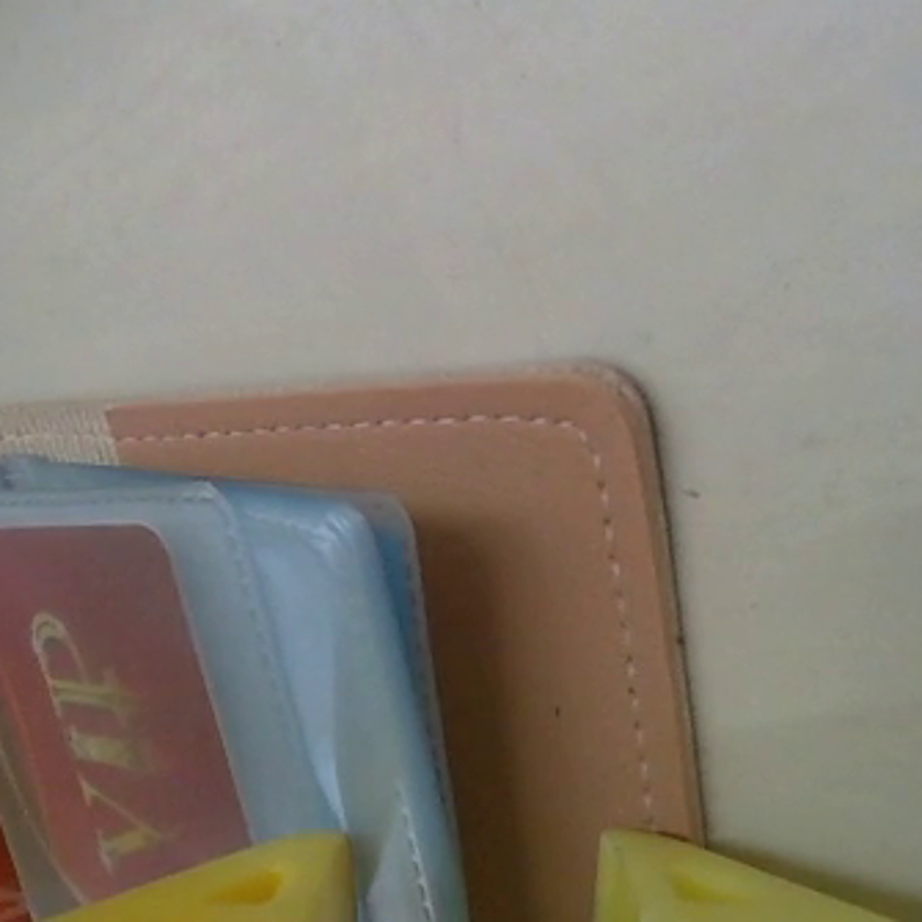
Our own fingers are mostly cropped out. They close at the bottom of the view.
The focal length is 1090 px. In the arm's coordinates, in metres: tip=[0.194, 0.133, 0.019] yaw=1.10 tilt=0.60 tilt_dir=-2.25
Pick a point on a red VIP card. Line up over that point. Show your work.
Red VIP card: at (97, 716)
Where the gripper would land: (478, 884)
Error right in the picture ~ -0.040 m
Error up in the picture ~ 0.008 m
Picture right, in the arm's axes = (cos(yaw), sin(yaw)) = (cos(1.10), sin(1.10)) = (0.454, 0.891)
Picture up, in the arm's axes = (-sin(yaw), cos(yaw)) = (-0.891, 0.454)
Move = error right * picture right + error up * picture up = -0.040 * (0.454, 0.891) + 0.008 * (-0.891, 0.454) = (-0.025, -0.032) m
Target = tip + move = (0.194, 0.133) + (-0.025, -0.032) = (0.169, 0.101) m
Length of the move = sqrt((-0.025)**2 + (-0.032)**2) = 0.041 m
Already lined up (within 0.02 m)? 0.041 >= 0.02, so no
